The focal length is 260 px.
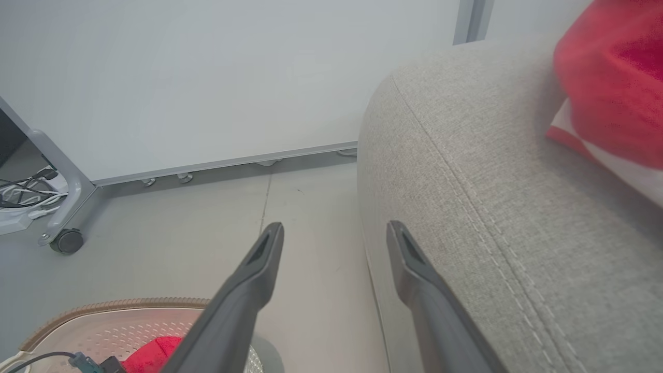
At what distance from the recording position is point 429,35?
0.507 m

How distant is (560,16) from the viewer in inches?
19.61

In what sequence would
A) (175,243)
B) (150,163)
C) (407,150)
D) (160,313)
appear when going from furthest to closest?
(150,163) > (175,243) > (160,313) > (407,150)

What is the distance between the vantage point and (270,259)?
0.086m

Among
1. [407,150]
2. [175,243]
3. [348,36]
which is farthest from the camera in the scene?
[175,243]

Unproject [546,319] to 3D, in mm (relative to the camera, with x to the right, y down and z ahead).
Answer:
(79, 41, 91)

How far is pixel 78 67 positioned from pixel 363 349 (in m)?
0.750

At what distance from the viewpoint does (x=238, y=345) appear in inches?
2.58

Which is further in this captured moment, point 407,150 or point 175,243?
point 175,243

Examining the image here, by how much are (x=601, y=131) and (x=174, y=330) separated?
1.508 ft

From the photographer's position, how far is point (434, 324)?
0.064 m

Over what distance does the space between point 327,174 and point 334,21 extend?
1.160ft

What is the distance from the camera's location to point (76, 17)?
0.418 metres

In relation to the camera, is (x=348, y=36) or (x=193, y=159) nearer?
(x=348, y=36)

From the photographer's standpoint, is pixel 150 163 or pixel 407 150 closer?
pixel 407 150

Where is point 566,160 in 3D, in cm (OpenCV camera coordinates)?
(11.3, -2.3, 11.9)

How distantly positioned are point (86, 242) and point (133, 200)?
15.2 cm

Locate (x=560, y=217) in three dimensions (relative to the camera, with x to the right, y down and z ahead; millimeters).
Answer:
(97, 4, 105)

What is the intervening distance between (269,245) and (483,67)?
9.03 inches

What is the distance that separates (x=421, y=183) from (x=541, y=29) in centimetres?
62.9

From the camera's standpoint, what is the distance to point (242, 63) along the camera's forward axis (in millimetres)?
509

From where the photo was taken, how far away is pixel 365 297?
0.456 metres

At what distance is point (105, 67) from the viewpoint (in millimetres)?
481
